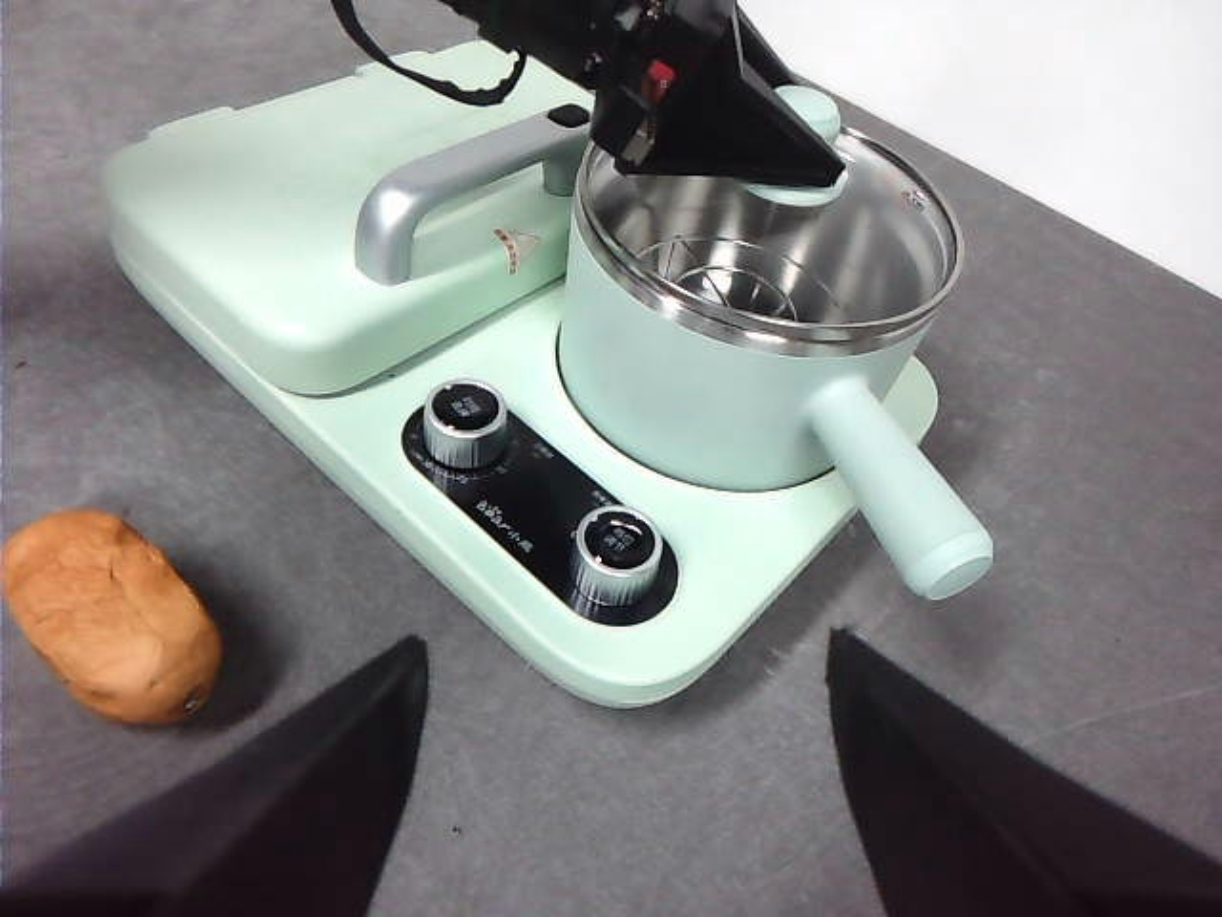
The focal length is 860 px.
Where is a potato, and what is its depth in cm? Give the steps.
Position in the image: (109, 616)
Opposite edges: (34, 522), (192, 714)
Apparent size = sqrt((192 - 34)**2 + (714 - 522)**2) = 249 px
Actual size ~ 9.2 cm
Distance = focal length * actual size / apparent size = 860 * 9.2 / 249 = 31.8 cm
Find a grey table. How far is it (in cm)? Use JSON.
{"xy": [1070, 381], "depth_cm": 54.4}
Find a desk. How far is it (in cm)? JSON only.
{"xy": [1146, 574], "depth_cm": 44.9}
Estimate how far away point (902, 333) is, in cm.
32.0
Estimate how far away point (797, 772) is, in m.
0.348
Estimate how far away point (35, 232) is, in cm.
48.1
